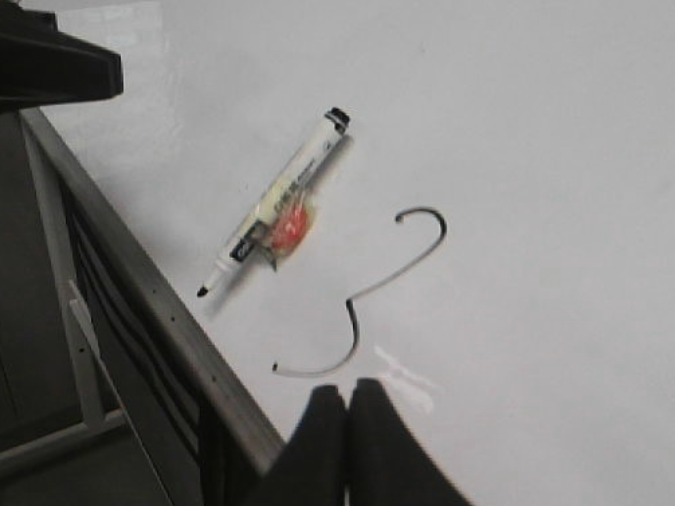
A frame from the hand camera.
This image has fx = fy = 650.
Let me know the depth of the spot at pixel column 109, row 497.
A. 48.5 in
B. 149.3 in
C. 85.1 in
A.

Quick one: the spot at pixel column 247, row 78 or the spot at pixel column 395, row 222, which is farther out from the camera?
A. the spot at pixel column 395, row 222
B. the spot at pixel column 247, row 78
B.

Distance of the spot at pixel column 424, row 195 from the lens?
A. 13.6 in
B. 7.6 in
A.

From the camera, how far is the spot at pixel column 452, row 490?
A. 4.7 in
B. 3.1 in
B.

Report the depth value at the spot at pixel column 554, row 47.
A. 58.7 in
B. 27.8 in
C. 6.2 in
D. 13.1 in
D.

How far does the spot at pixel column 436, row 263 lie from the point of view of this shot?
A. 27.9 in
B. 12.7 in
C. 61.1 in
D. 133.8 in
B.

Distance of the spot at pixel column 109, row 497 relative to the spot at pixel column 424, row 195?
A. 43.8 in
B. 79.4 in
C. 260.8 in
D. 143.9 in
A.

